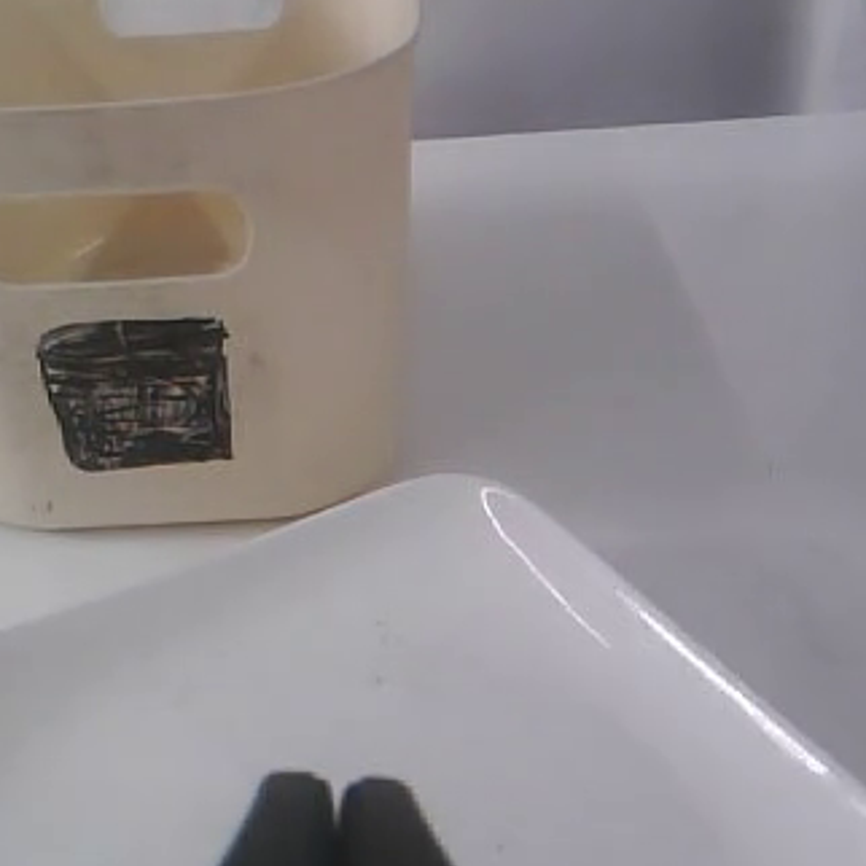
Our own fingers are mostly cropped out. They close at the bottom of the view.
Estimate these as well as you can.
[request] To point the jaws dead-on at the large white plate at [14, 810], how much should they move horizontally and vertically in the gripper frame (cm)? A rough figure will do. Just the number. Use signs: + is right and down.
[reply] (-8, 11)
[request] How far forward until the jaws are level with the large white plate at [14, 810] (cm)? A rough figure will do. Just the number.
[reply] 18
